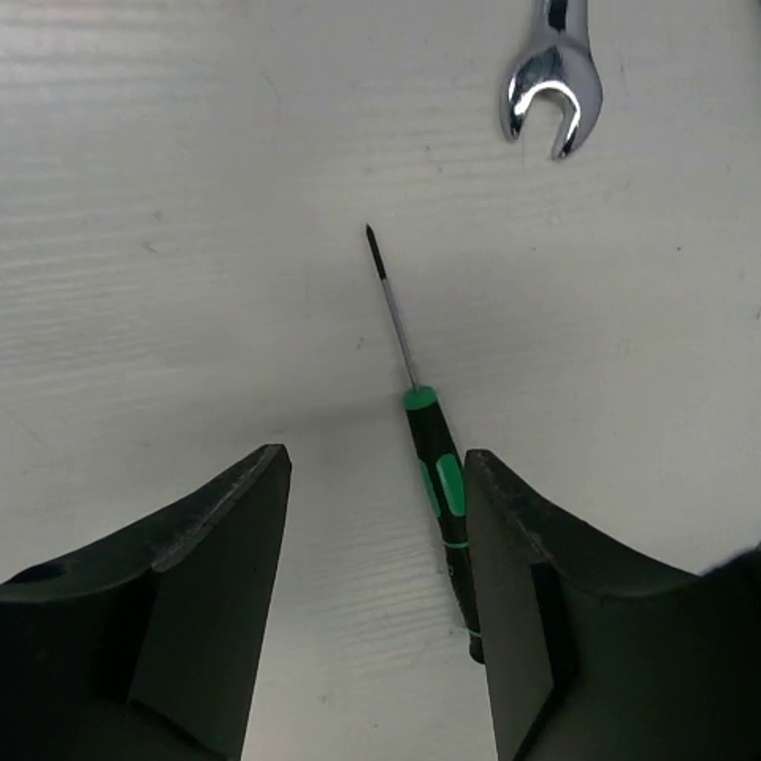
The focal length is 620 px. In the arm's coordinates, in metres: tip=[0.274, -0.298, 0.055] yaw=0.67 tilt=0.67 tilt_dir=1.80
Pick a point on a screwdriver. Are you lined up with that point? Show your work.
Screwdriver: pixel (430, 432)
Where the gripper would land if lowered straight down: (343, 419)
Offset right in the picture ≈ 0.024 m
Offset up in the picture ≈ -0.004 m
Picture right, in the arm's axes = (cos(yaw), sin(yaw)) = (cos(0.67), sin(0.67)) = (0.784, 0.621)
Picture up, in the arm's axes = (-sin(yaw), cos(yaw)) = (-0.621, 0.784)
Move = offset right * picture right + offset up * picture up = 0.024 * (0.784, 0.621) + (-0.004) * (-0.621, 0.784) = (0.021, 0.012) m
New position = tip + move = (0.274, -0.298) + (0.021, 0.012) = (0.295, -0.286) m
Length of the move = sqrt(0.021^2 + 0.012^2) = 0.024 m
Lined up (within 0.02 m)? 0.024 >= 0.02, so no
